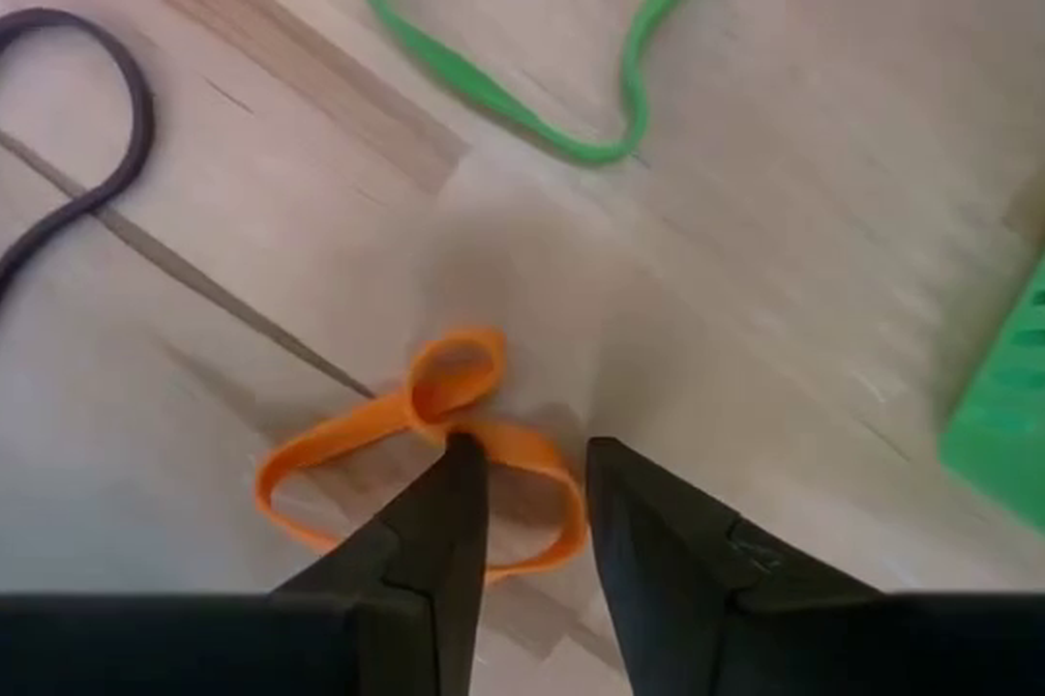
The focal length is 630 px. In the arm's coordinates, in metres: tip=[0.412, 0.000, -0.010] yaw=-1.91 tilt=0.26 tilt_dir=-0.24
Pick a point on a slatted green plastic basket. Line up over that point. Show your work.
Slatted green plastic basket: at (1020, 435)
Spot straight below the gripper: (539, 463)
Error right in the picture ≈ 0.069 m
Error up in the picture ≈ 0.008 m
Picture right, in the arm's axes = (cos(yaw), sin(yaw)) = (cos(-1.91), sin(-1.91)) = (-0.333, -0.943)
Picture up, in the arm's axes = (-sin(yaw), cos(yaw)) = (0.943, -0.333)
Move = error right × picture right + error up × picture up = 0.069 × (-0.333, -0.943) + 0.008 × (0.943, -0.333) = (-0.015, -0.068) m
New position = tip + move = (0.412, 0.000) + (-0.015, -0.068) = (0.397, -0.068) m
Distance to move = √((-0.015)² + (-0.068)²) = 0.070 m
Lined up to begin with (within 0.02 m)? 0.070 ≥ 0.02, so no
